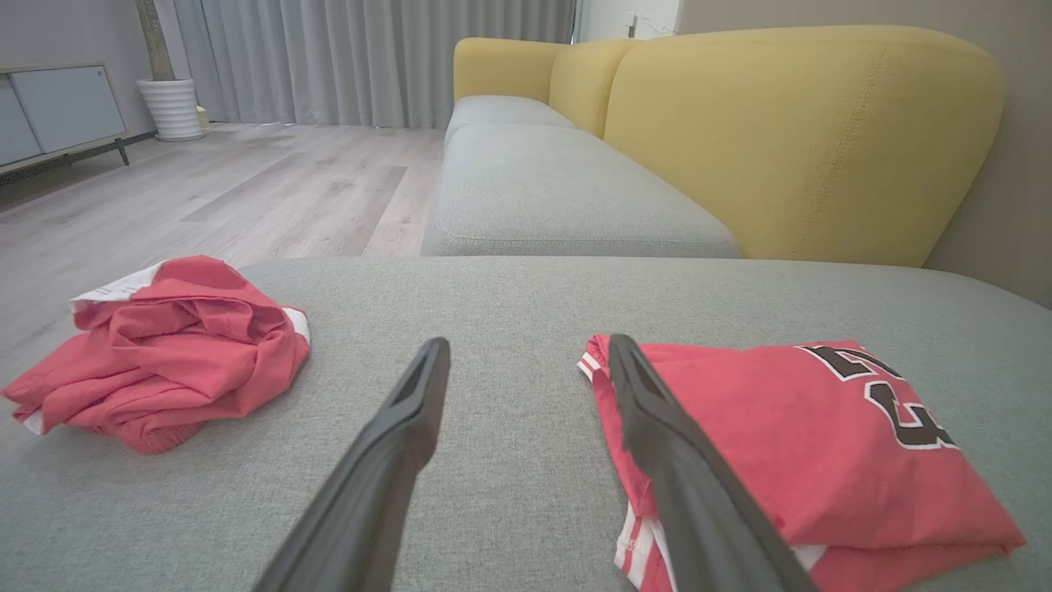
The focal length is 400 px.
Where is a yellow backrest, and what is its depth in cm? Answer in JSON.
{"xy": [816, 128], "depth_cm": 61.1}
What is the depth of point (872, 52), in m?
0.55
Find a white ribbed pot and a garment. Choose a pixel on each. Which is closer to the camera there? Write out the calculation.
White ribbed pot: pixel (169, 95), depth ~ 249.5 cm
Garment: pixel (187, 352), depth ~ 23.2 cm
Comparison: 23.2 < 249.5
Closer: garment
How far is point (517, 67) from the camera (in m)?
2.56
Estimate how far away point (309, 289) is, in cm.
40.0
